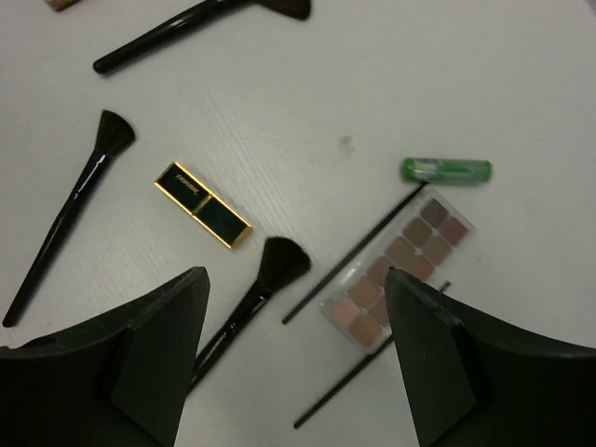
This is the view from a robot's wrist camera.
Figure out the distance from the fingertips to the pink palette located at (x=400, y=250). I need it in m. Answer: 0.163
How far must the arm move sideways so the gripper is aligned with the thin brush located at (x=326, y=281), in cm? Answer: 2.4 to the right
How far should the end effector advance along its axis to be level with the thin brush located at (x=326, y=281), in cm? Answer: 7.1
